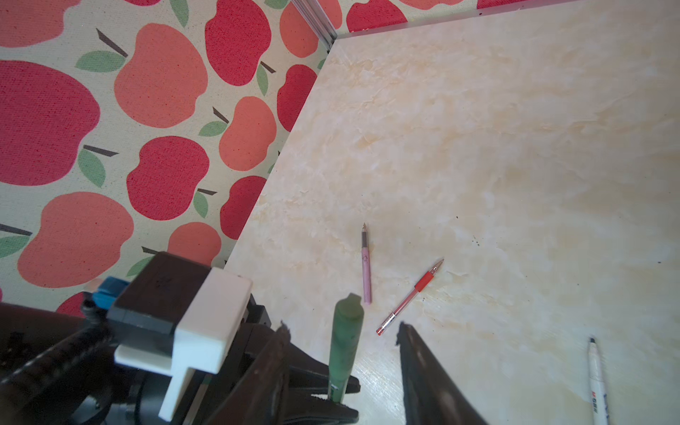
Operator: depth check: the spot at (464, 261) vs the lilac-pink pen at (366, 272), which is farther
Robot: the lilac-pink pen at (366, 272)
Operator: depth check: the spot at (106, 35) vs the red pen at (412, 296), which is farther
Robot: the spot at (106, 35)
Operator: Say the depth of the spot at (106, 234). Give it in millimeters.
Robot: 489 mm
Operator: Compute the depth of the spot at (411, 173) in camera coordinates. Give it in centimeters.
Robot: 40.4 cm
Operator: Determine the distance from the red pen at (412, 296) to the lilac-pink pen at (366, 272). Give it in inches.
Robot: 3.1 in
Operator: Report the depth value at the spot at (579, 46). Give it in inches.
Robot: 12.6 in
